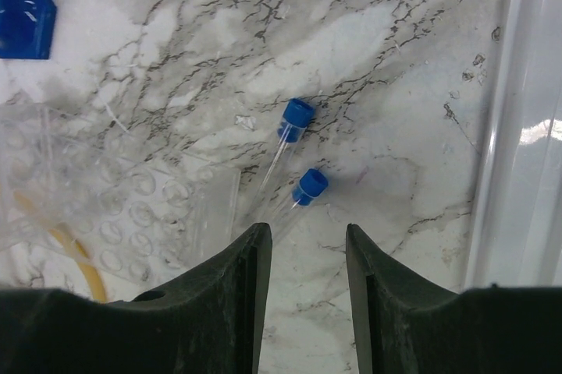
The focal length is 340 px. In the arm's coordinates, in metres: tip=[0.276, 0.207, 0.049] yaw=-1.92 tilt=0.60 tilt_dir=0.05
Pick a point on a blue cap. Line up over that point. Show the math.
Blue cap: at (314, 182)
Going straight down, the gripper lands at: (327, 204)
Offset right in the image ≈ -0.003 m
Offset up in the image ≈ 0.015 m
Image right, in the arm's axes = (cos(yaw), sin(yaw)) = (cos(-1.92), sin(-1.92)) = (-0.342, -0.940)
Image up, in the arm's axes = (-sin(yaw), cos(yaw)) = (0.940, -0.342)
Move = offset right × image right + offset up × image up = -0.003 × (-0.342, -0.940) + 0.015 × (0.940, -0.342) = (0.015, -0.002) m
Target = tip + move = (0.276, 0.207) + (0.015, -0.002) = (0.291, 0.205) m
Distance to move = √(0.015² + (-0.002)²) = 0.015 m
Lined up before moving (within 0.02 m)? 0.015 < 0.02, so yes
